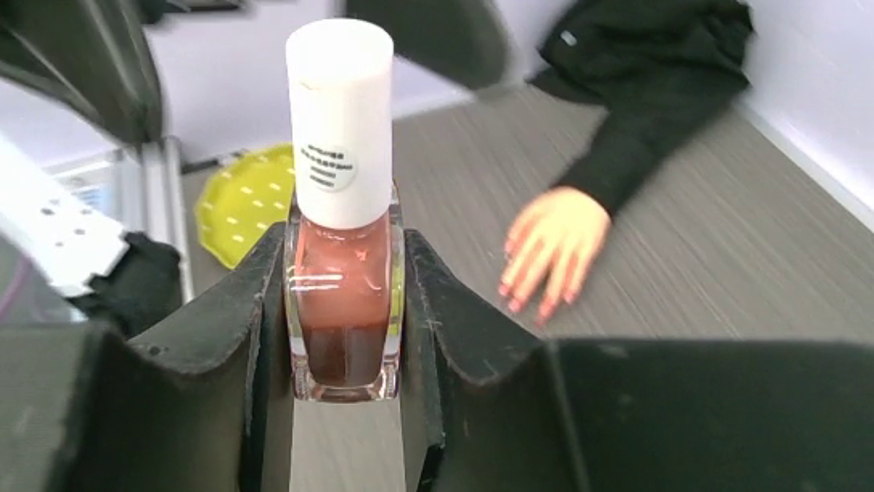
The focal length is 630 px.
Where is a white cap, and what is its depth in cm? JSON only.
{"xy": [336, 58], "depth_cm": 9.0}
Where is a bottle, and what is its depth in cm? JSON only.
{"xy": [344, 232], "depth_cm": 10.5}
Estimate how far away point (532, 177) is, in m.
0.746
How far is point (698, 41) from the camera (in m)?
0.780
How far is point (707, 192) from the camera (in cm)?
71.0
